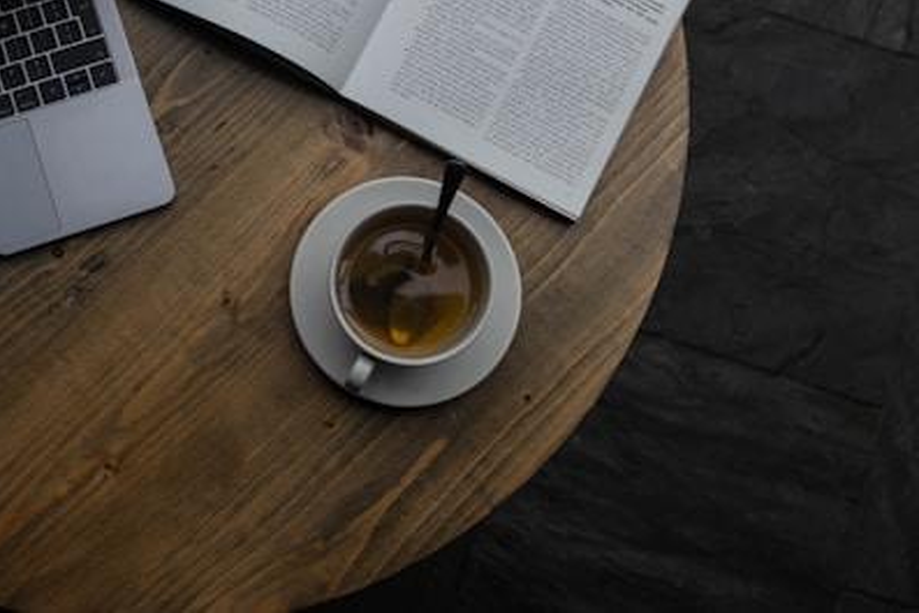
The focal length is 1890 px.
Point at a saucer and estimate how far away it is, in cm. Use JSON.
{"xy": [339, 341], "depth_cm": 127.5}
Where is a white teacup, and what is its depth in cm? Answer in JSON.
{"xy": [373, 343], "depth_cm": 123.4}
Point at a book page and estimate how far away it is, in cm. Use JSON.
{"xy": [538, 8], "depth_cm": 130.0}
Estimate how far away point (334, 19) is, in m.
1.302
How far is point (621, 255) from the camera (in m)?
1.289
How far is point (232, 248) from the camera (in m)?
1.297
